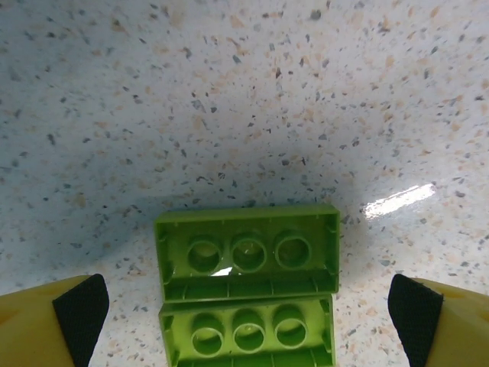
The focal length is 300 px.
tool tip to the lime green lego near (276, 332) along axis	7 millimeters
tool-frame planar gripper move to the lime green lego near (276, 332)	right by 11 millimeters / down by 28 millimeters
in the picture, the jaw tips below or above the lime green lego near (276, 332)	above
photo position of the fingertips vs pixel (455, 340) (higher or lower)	higher
